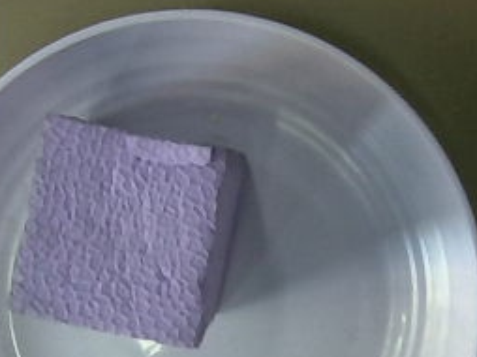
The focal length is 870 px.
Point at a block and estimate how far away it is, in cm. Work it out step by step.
Location: (126, 228)
Edge pixels: (107, 332), (147, 138)
Span in pixels = √((147 - 107)² + (332 - 138)²) = 198 px
True span ≈ 5.9 cm
Depth = focal length · true span / span in pixels = 870 · 5.9 / 198 = 25.9 cm
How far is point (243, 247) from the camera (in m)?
0.311
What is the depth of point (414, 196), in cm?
29.4
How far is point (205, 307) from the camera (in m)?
0.262
